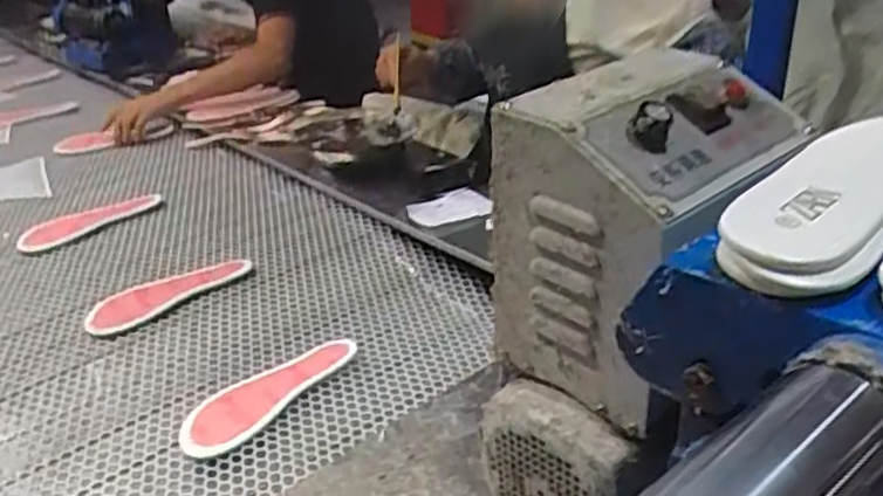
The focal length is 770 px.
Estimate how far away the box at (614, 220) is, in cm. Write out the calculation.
Endpoints: (704, 54), (526, 374)
True size ≈ 26.4 cm
Size in the image = √((704 − 526)² + (374 − 54)²) = 366 px
Distance = focal length × true size ÷ size in the image = 770 × 26.4 ÷ 366 = 55.5 cm
